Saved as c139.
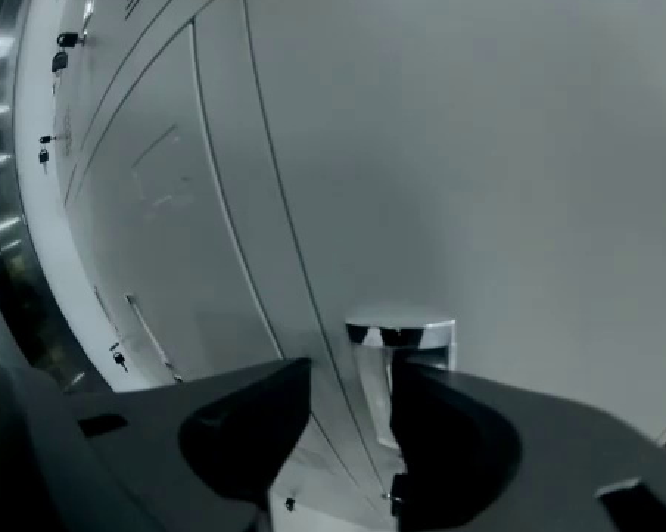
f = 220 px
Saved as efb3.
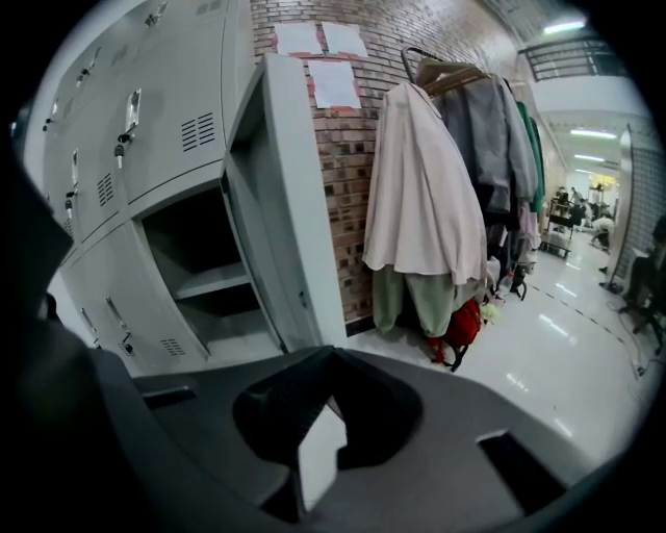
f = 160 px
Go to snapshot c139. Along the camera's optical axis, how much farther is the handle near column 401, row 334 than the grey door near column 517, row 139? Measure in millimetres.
~54 millimeters
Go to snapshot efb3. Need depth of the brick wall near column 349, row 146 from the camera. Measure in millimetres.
~604 millimeters
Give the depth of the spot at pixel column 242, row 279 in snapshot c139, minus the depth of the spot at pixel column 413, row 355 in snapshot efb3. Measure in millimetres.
-669 millimeters
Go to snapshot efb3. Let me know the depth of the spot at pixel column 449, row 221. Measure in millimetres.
~369 millimeters
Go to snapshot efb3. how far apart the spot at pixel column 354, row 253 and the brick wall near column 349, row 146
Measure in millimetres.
~506 millimeters
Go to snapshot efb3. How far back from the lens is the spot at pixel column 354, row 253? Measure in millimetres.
~793 millimeters
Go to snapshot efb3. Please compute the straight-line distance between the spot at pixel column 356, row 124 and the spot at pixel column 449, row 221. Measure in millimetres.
~595 millimeters
